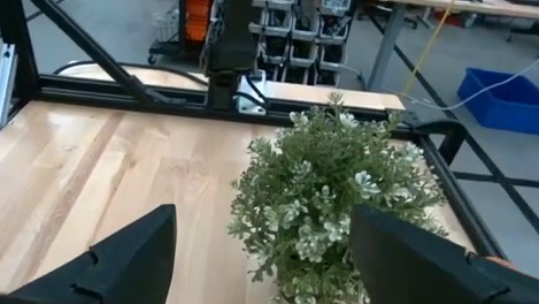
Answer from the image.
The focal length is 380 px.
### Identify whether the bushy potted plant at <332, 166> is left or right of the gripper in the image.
right

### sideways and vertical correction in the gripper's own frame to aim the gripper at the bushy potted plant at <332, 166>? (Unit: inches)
2.9 to the right; 2.2 down

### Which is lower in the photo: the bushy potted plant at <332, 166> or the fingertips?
the fingertips

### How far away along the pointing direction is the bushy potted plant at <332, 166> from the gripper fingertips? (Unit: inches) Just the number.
7.1

